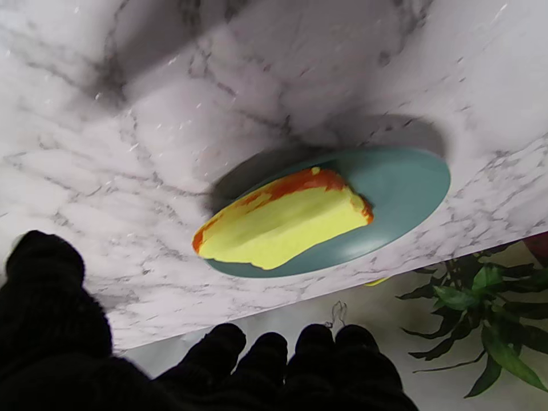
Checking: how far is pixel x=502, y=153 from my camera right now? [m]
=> 0.253 meters
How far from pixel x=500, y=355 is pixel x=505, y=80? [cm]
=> 63.7 centimeters
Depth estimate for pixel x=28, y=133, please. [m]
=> 0.126 meters
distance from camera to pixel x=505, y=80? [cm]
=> 18.4 centimeters
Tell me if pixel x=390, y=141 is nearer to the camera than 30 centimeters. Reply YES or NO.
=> YES
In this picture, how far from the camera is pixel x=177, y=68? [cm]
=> 12.3 centimeters
